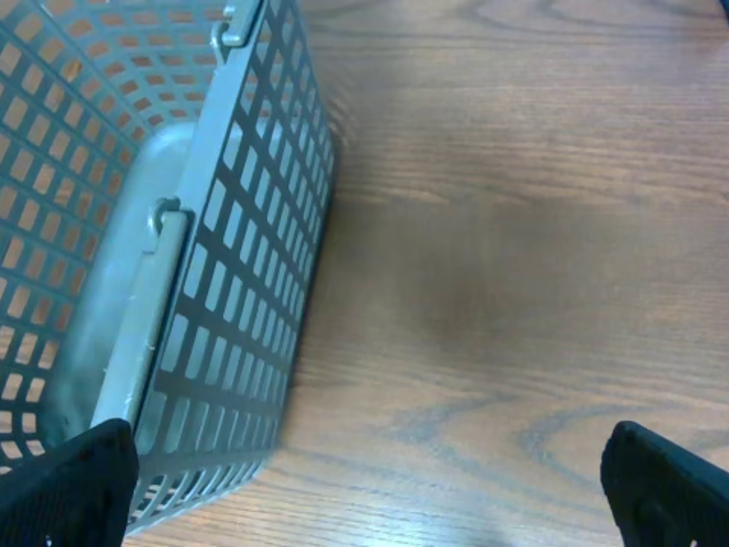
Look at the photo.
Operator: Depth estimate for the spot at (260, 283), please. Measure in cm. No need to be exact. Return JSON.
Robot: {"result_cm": 32}
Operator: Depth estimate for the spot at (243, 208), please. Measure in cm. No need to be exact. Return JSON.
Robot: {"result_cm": 27}
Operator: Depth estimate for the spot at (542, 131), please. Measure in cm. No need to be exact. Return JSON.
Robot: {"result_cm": 48}
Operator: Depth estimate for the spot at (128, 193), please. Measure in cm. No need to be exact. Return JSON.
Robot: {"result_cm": 52}
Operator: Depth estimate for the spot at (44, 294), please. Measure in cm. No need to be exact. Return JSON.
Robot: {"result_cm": 45}
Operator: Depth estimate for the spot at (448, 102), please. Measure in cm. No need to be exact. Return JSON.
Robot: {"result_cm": 52}
